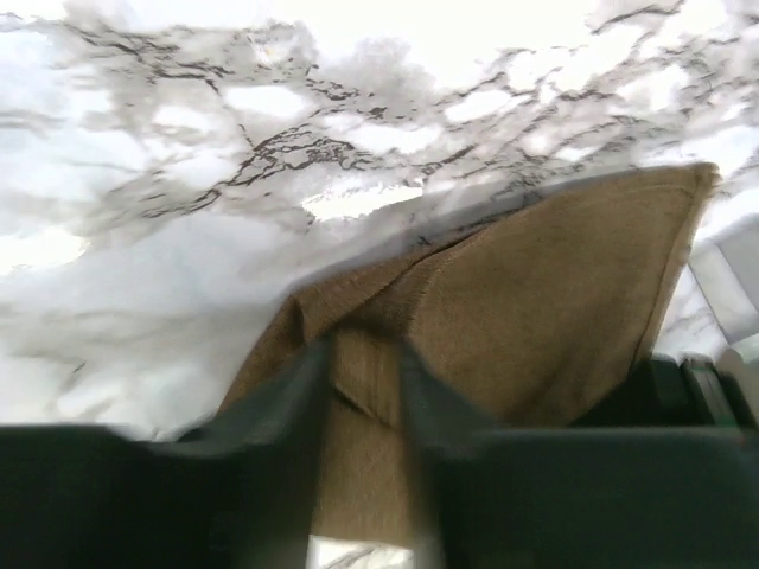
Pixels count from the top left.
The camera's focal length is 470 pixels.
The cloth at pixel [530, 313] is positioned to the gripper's right.
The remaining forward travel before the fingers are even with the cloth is 4 cm.
